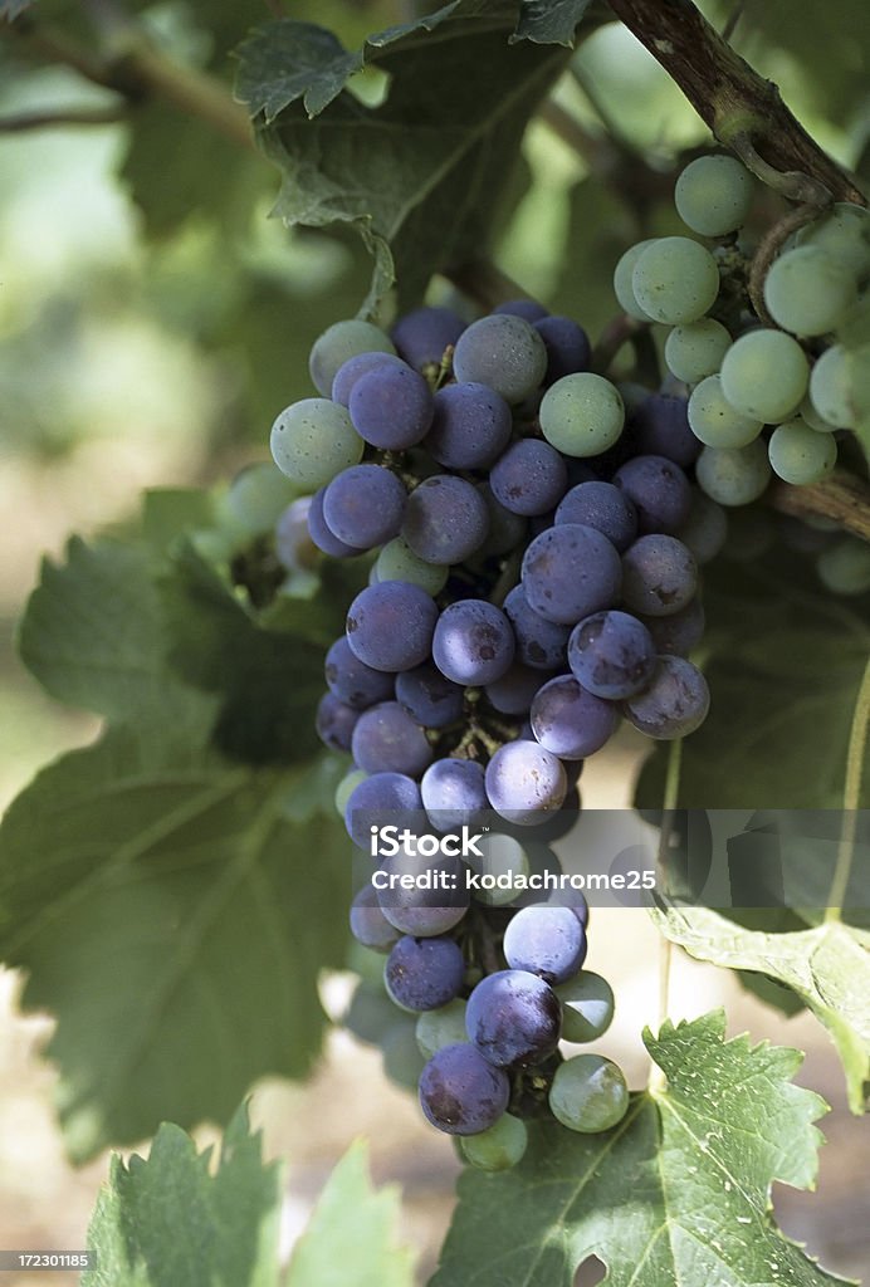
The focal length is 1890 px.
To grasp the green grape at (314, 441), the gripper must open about fourteen millimetres.
